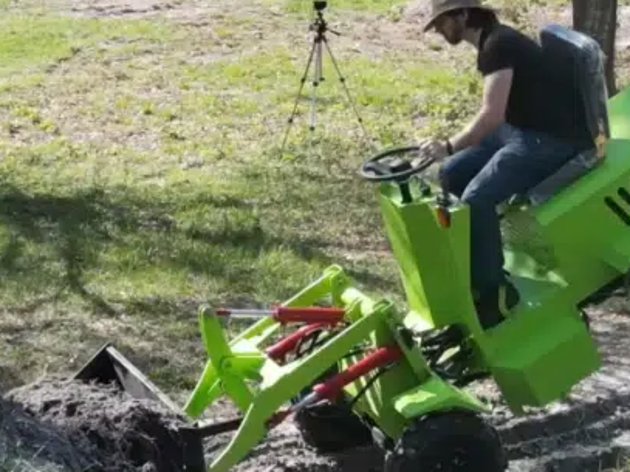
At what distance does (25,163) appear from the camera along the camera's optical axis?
12.2m

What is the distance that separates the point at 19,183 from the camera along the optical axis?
38.0 ft

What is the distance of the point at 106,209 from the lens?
35.5 ft

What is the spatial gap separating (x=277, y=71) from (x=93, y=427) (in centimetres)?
1032

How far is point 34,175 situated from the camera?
11848 millimetres

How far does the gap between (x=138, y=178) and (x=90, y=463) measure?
20.7 feet

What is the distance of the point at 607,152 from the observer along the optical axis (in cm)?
668

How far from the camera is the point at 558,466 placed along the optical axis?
21.8ft

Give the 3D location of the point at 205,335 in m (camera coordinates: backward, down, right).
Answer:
(-6.24, 0.38, -0.42)

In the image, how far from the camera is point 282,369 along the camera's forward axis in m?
6.11

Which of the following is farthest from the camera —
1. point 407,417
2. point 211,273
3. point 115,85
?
point 115,85

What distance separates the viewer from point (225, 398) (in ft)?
24.3

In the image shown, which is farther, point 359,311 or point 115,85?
point 115,85

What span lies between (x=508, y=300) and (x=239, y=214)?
4.45m

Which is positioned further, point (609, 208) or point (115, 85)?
point (115, 85)

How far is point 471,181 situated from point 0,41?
39.3ft

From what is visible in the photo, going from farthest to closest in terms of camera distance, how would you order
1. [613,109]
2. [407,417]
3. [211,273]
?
[211,273] → [613,109] → [407,417]

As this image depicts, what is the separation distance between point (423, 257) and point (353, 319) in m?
0.37

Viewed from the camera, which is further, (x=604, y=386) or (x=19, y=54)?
(x=19, y=54)

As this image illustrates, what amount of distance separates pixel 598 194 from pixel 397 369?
1.15m

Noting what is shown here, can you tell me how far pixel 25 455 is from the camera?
17.8 ft

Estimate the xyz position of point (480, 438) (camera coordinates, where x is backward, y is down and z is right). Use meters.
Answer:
(-5.89, 0.74, 0.60)

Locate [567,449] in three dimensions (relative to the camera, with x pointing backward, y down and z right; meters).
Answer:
(-6.84, 0.90, 1.06)
